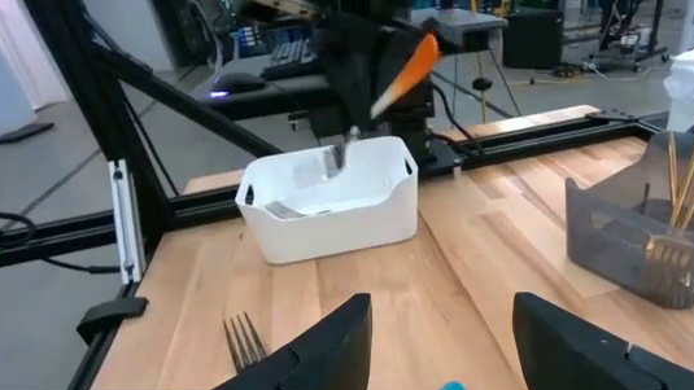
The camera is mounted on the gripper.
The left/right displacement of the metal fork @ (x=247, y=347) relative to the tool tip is 151 millimetres left.
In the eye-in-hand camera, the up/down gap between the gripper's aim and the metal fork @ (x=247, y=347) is 162 millimetres down.
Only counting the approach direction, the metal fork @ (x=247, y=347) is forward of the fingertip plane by 208 millimetres.
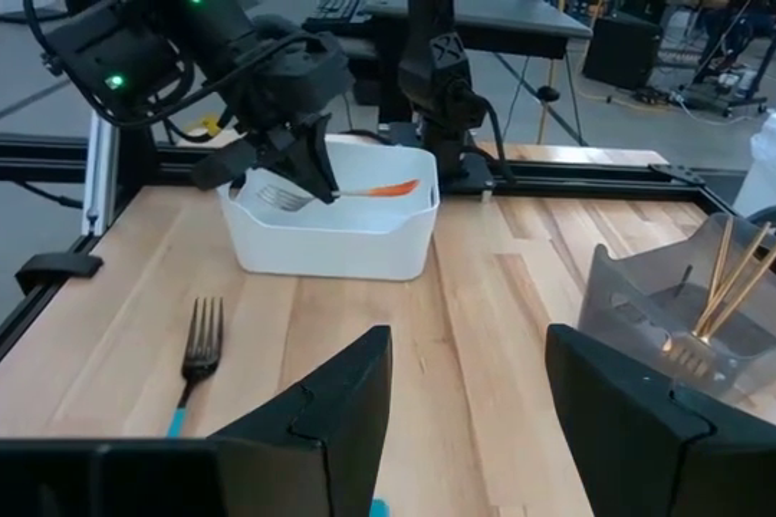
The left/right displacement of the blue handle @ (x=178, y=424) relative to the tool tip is 176 millimetres left.
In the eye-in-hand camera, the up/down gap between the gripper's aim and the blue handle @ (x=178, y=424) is 150 millimetres down.
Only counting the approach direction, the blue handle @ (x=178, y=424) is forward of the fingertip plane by 148 millimetres.
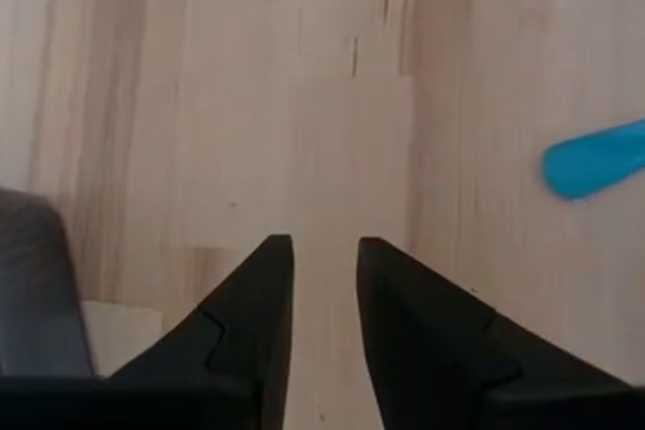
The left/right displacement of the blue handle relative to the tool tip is 87 millimetres right.
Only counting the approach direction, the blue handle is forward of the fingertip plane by 78 millimetres.
